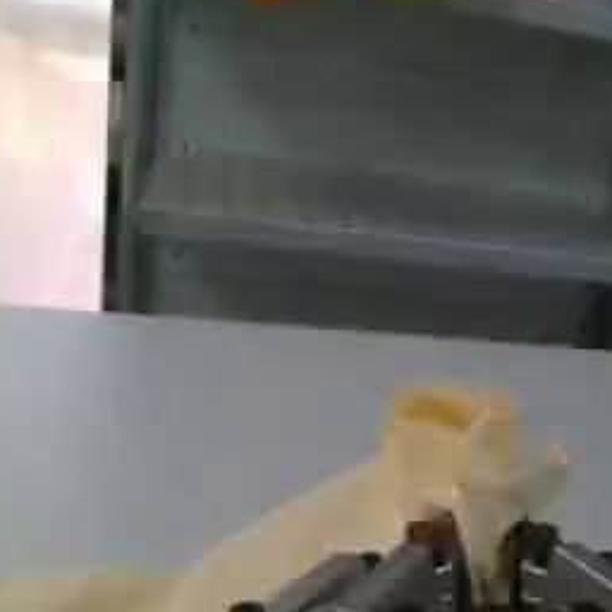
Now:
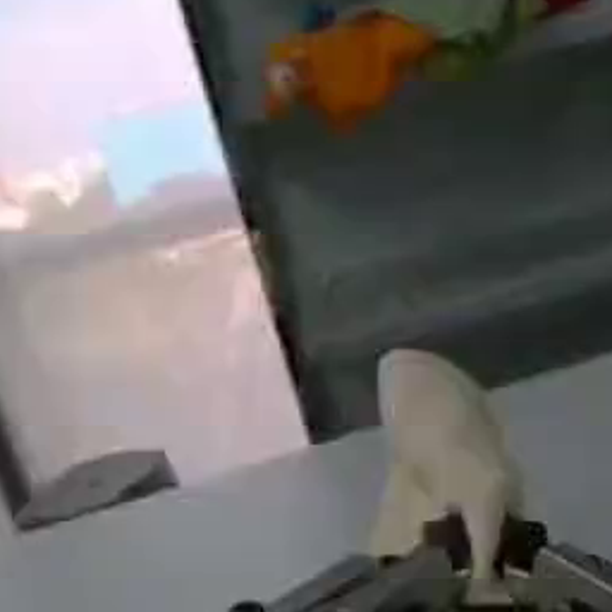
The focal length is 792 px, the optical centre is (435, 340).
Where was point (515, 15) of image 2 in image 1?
out of view
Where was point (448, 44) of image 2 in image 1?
out of view
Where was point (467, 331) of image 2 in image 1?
[310, 257]
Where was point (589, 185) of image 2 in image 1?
[490, 169]
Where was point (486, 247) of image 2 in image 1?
[366, 186]
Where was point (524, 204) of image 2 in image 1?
[422, 161]
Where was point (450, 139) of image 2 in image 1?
[375, 65]
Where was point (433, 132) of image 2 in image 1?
[361, 50]
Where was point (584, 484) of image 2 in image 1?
[312, 452]
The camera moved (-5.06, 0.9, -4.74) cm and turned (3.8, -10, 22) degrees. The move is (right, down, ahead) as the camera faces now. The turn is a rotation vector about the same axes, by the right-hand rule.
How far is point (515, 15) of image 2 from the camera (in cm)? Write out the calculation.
Match in image 1: out of view, so can't triangulate
Depth by eye ≈ 106.3 cm
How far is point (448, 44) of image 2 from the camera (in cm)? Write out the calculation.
Match in image 1: out of view, so can't triangulate
Depth by eye ≈ 108.0 cm
